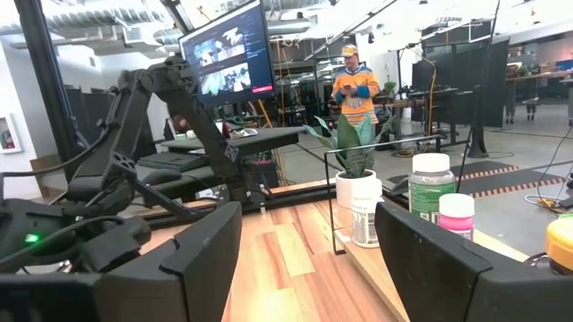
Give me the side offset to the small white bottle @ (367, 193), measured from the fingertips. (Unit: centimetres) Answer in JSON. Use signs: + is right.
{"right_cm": 10.5}
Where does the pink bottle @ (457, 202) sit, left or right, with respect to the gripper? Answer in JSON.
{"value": "right"}
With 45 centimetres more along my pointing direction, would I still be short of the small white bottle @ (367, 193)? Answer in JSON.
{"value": false}
